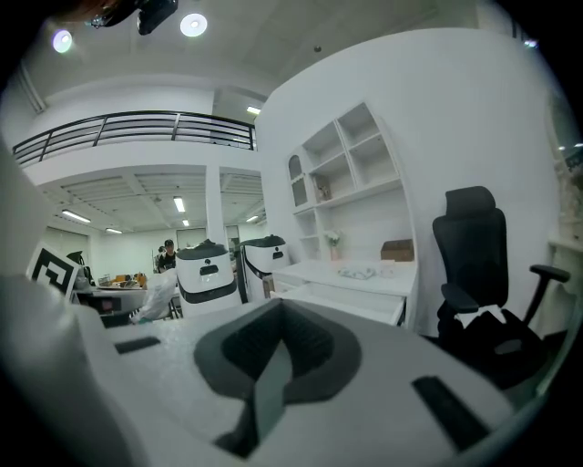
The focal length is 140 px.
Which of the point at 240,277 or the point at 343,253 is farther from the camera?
the point at 240,277

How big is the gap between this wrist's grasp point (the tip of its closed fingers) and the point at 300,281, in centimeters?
82.1

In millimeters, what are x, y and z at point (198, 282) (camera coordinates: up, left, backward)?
(-414, 749, -1012)

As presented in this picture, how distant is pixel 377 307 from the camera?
0.521 metres

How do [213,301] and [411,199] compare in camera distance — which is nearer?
[411,199]

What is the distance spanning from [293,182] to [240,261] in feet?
3.730

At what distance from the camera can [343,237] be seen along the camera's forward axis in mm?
1223

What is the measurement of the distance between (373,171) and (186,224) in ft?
15.607

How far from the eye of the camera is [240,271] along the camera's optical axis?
66.05 inches

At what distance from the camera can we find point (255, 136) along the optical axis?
2.453 meters

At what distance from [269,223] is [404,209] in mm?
1896

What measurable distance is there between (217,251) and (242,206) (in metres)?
3.431

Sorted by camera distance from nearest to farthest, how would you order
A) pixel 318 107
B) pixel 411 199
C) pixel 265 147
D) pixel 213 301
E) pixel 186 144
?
pixel 411 199
pixel 213 301
pixel 318 107
pixel 186 144
pixel 265 147

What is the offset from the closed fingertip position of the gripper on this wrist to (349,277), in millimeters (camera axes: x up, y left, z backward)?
(-187, -346, -580)

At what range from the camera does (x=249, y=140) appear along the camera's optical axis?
8.336ft

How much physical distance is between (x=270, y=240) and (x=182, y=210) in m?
3.227

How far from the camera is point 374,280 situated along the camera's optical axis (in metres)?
0.571

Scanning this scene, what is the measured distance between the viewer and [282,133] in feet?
5.630

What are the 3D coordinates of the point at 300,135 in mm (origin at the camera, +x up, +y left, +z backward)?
(1183, -163, -1451)

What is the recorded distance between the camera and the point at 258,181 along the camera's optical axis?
3123 mm

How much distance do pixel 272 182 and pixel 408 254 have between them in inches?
76.12

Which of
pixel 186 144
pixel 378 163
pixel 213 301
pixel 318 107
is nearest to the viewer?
pixel 378 163

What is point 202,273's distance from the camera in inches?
41.15

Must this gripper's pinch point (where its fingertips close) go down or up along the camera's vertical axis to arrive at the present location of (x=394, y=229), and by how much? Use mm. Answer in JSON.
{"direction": "up", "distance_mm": 83}

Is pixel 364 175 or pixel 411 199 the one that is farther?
pixel 364 175

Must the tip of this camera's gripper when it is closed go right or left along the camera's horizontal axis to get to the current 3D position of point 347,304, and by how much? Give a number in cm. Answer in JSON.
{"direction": "right", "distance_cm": 33.1}

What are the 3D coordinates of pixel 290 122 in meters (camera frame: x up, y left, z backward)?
(1.488, -0.047, -1.554)
